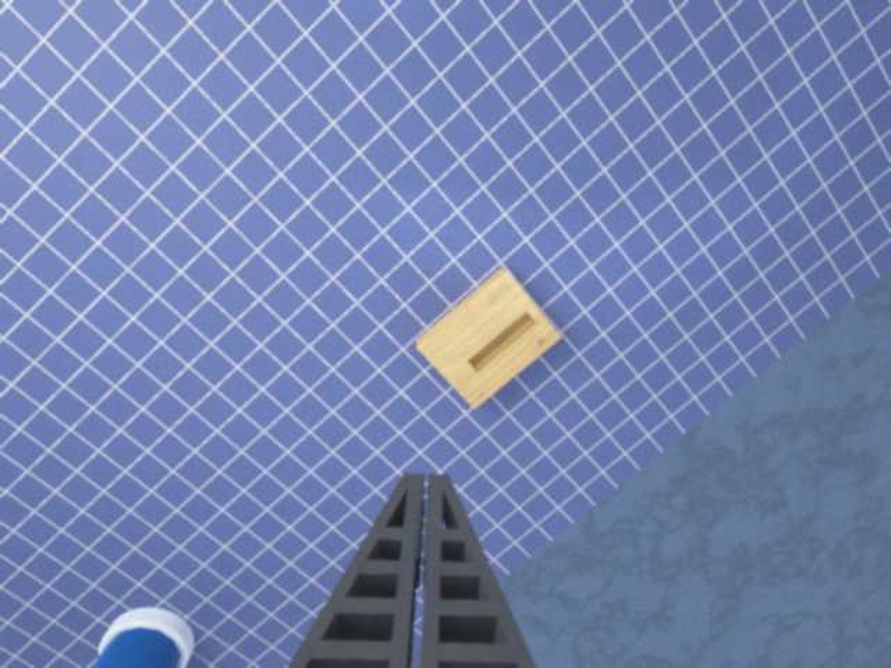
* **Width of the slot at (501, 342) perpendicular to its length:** 1.6 centimetres
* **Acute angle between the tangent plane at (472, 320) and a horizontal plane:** 0°
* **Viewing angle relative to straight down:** 17°
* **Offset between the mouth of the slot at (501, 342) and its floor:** 1.6 centimetres
